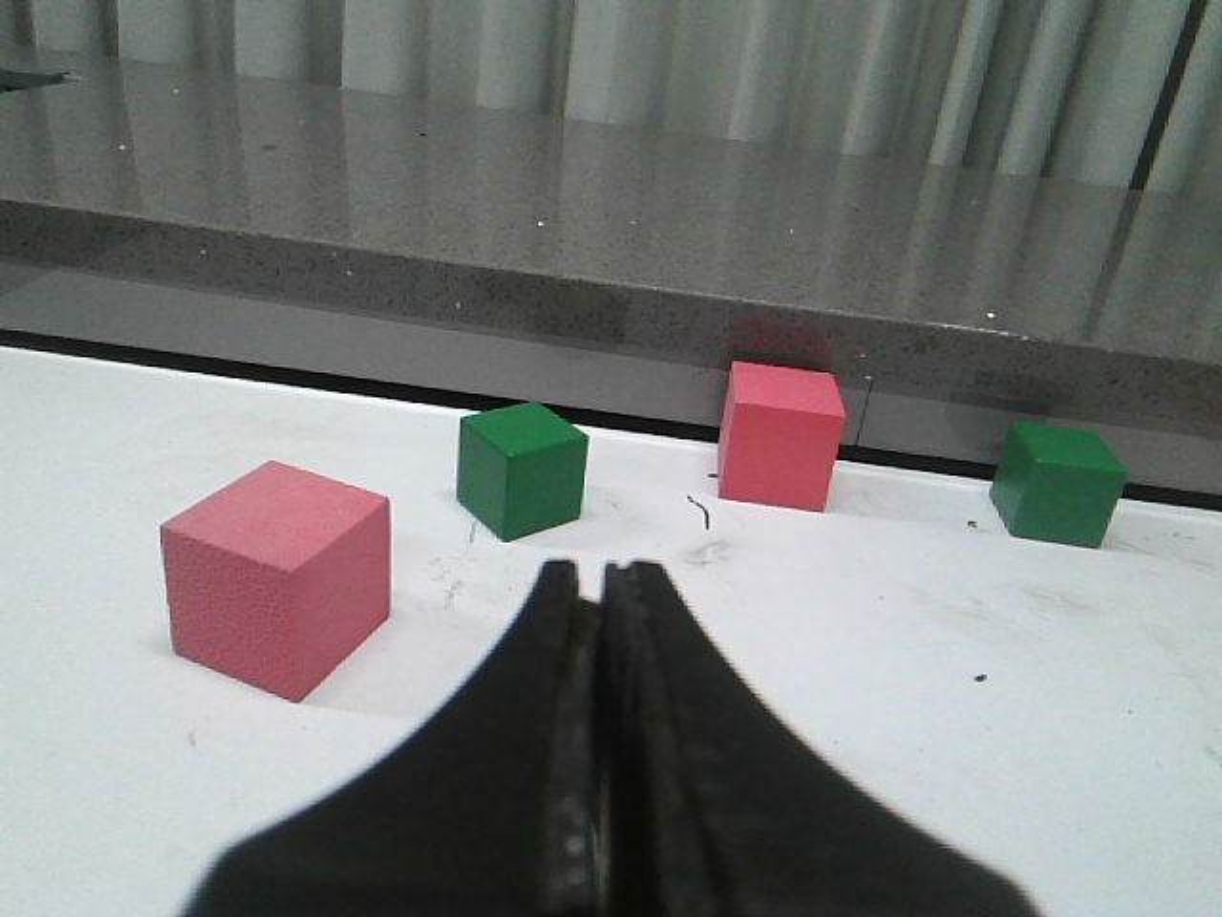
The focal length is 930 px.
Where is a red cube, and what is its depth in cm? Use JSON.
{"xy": [277, 562], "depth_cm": 33.0}
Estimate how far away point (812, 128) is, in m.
1.144
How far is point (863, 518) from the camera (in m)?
0.520
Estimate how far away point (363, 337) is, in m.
0.588
